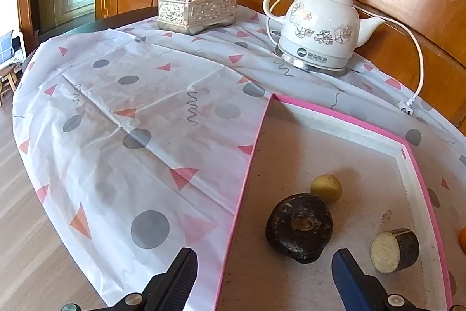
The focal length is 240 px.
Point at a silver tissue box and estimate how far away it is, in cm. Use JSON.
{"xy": [191, 9], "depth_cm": 37.0}
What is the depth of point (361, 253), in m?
0.18
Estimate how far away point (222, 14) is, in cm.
44.6
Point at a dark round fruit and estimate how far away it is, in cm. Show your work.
Location: (299, 228)
Opposite edges: (286, 255), (315, 196)
Apparent size = sqrt((315 - 286)^2 + (255 - 196)^2) = 66 px
Physical size ≈ 4.7 cm
Distance from the camera = focal length * physical size / apparent size = 240 * 4.7 / 66 = 17.1 cm
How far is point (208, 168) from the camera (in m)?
0.21
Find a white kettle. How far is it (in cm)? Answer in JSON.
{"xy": [323, 30], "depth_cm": 33.5}
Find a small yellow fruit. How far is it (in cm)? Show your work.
Location: (324, 186)
Opposite edges: (314, 178), (340, 197)
Apparent size = sqrt((340 - 314)^2 + (197 - 178)^2) = 32 px
Physical size ≈ 2.7 cm
Distance from the camera = focal length * physical size / apparent size = 240 * 2.7 / 32 = 20.2 cm
